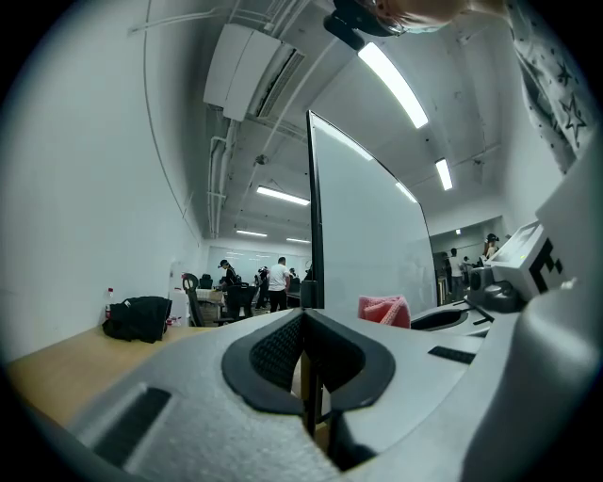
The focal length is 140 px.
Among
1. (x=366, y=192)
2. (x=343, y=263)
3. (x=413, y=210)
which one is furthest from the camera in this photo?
(x=413, y=210)

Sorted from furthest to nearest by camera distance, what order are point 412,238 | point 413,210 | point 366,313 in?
point 413,210 > point 412,238 > point 366,313

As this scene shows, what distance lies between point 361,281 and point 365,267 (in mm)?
42

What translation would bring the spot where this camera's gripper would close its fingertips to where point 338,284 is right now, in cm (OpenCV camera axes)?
(7.2, 4.4, 17.7)

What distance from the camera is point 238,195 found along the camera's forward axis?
4103 mm

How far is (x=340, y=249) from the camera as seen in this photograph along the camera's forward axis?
0.31m

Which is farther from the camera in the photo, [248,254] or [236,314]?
[248,254]

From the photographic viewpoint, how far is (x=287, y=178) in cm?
345.2

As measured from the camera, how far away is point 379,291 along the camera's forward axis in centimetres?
36.8

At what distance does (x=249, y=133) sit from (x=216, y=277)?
4.36m

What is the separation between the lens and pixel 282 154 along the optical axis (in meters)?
2.72

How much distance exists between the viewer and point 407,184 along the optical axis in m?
3.10

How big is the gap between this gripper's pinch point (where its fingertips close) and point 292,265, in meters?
5.13

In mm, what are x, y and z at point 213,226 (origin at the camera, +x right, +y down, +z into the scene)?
(-2776, -385, 4127)

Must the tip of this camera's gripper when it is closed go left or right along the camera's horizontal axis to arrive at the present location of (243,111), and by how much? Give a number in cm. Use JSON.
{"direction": "left", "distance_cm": 64.1}

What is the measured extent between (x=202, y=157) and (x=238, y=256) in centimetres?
337.2

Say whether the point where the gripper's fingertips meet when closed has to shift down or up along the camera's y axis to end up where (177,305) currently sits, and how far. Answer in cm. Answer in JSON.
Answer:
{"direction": "down", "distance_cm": 92.8}

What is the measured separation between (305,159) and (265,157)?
1182mm

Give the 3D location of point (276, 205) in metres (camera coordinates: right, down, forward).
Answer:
(-0.809, -1.108, 4.692)

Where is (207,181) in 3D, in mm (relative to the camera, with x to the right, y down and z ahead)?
(-2294, -1420, 3027)

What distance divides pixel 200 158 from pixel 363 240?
10.339 feet

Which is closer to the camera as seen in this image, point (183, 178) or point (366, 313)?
point (366, 313)

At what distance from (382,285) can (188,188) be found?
2990 mm

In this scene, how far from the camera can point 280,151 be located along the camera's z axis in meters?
2.62

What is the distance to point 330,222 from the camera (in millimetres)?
317

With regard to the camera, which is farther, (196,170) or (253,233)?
(253,233)

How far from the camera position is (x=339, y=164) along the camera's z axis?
0.41m
